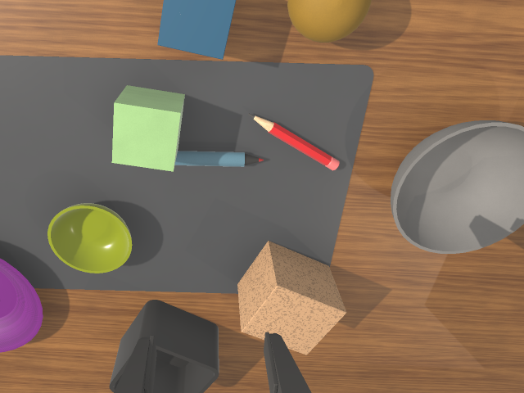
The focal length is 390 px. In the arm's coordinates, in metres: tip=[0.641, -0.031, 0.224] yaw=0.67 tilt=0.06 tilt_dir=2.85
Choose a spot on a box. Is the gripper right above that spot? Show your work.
Box: pixel (289, 298)
Going straight down, the gripper lands at: (212, 108)
Gap right in the image ≈ 0.070 m
Gap up in the image ≈ -0.160 m
Image right, in the arm's axes = (cos(yaw), sin(yaw)) = (cos(0.67), sin(0.67)) = (0.784, 0.621)
Image up, in the arm's axes = (-sin(yaw), cos(yaw)) = (-0.621, 0.784)
Move = gap right × image right + gap up × image up = 0.070 × (0.784, 0.621) + (-0.160) × (-0.621, 0.784) = (0.154, -0.082) m
New position = tip + move = (0.641, -0.031) + (0.154, -0.082) = (0.795, -0.113) m
Distance to move = √(0.154² + (-0.082)²) = 0.174 m
Lined up (within 0.02 m)? 0.174 ≥ 0.02, so no
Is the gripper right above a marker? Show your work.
Marker: pixel (214, 159)
Going straight down, the gripper lands at: (212, 108)
Gap right in the image ≈ 0.001 m
Gap up in the image ≈ -0.043 m
Image right, in the arm's axes = (cos(yaw), sin(yaw)) = (cos(0.67), sin(0.67)) = (0.784, 0.621)
Image up, in the arm's axes = (-sin(yaw), cos(yaw)) = (-0.621, 0.784)
Move = gap right × image right + gap up × image up = 0.001 × (0.784, 0.621) + (-0.043) × (-0.621, 0.784) = (0.027, -0.033) m
New position = tip + move = (0.641, -0.031) + (0.027, -0.033) = (0.668, -0.064) m
Distance to move = √(0.027² + (-0.033)²) = 0.043 m
Lined up (within 0.02 m)? 0.043 ≥ 0.02, so no
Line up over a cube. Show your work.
Cube: pixel (146, 128)
Going straight down, the gripper lands at: (212, 108)
Gap right in the image ≈ -0.051 m
Gap up in the image ≈ 0.001 m
Image right, in the arm's axes = (cos(yaw), sin(yaw)) = (cos(0.67), sin(0.67)) = (0.784, 0.621)
Image up, in the arm's axes = (-sin(yaw), cos(yaw)) = (-0.621, 0.784)
Move = gap right × image right + gap up × image up = -0.051 × (0.784, 0.621) + 0.001 × (-0.621, 0.784) = (-0.041, -0.031) m
New position = tip + move = (0.641, -0.031) + (-0.041, -0.031) = (0.600, -0.062) m
Distance to move = √((-0.041)² + (-0.031)²) = 0.051 m
Lined up already (within 0.02 m)? 0.051 ≥ 0.02, so no
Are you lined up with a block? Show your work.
Block: pixel (196, 25)
Going straight down, the gripper lands at: (212, 108)
Gap right in the image ≈ -0.009 m
Gap up in the image ≈ 0.072 m
Image right, in the arm's axes = (cos(yaw), sin(yaw)) = (cos(0.67), sin(0.67)) = (0.784, 0.621)
Image up, in the arm's axes = (-sin(yaw), cos(yaw)) = (-0.621, 0.784)
Move = gap right × image right + gap up × image up = -0.009 × (0.784, 0.621) + 0.072 × (-0.621, 0.784) = (-0.052, 0.051) m
New position = tip + move = (0.641, -0.031) + (-0.052, 0.051) = (0.589, 0.020) m
Distance to move = √((-0.052)² + 0.051²) = 0.073 m
Lined up (within 0.02 m)? 0.073 ≥ 0.02, so no
